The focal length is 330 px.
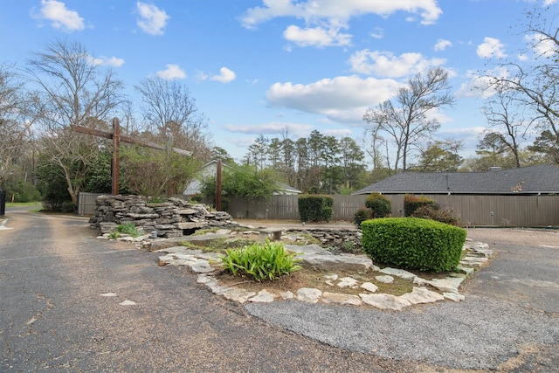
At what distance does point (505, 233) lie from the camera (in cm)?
1159

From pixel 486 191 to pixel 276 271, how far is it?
67.1 feet

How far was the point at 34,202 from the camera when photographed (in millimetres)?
40344

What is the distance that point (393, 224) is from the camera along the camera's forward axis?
5141mm

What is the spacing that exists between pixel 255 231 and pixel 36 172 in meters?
19.0

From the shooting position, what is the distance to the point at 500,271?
542 centimetres

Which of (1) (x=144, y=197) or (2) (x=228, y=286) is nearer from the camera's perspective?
(2) (x=228, y=286)

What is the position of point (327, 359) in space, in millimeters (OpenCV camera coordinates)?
(336, 1197, 2252)

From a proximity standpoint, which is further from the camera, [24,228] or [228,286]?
[24,228]

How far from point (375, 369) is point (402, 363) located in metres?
0.23

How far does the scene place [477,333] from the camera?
110 inches

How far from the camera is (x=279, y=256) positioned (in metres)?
4.02

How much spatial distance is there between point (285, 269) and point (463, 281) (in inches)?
103

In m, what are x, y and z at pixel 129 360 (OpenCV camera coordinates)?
(-1.01, 1.17, 2.19)

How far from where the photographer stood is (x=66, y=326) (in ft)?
8.89

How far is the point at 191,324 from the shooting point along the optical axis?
280 cm

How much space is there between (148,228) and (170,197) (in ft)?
7.66

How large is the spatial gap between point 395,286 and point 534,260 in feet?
14.0

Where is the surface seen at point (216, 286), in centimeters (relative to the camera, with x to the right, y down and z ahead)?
(-74, 117, 379)

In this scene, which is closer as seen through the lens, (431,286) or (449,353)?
(449,353)

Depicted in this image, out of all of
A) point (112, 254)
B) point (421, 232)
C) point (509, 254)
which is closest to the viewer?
point (421, 232)

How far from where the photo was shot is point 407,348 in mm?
2447

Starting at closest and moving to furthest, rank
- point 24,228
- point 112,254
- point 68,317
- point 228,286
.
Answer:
point 68,317 → point 228,286 → point 112,254 → point 24,228
